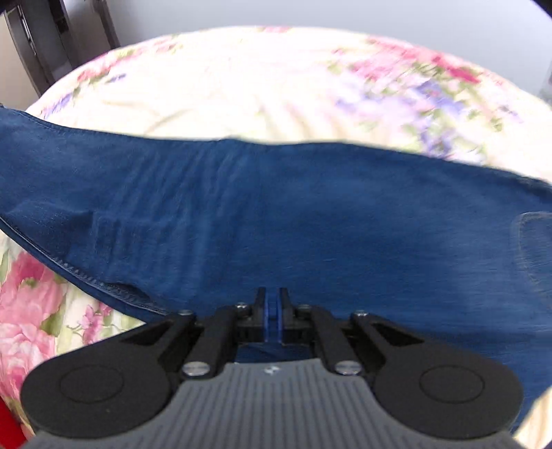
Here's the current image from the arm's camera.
**Question:** Which one is closer up, point (69, 235) or point (413, 414)?
**Answer:** point (413, 414)

**Question:** Which one is closer up, point (271, 122) or point (140, 90)?
**Answer:** point (271, 122)

**Question:** Which one is closer up, point (482, 283) or point (146, 208)?
**Answer:** point (482, 283)

**Question:** camera to point (406, 312) distance pls
**Answer:** about 16.1 cm

**Question:** distance point (482, 283) and point (271, 122)
**Answer:** about 28.5 cm

**Question:** In three-dimensional space, how far apart are point (406, 312) and point (140, 90)?
**Answer:** about 51.8 cm

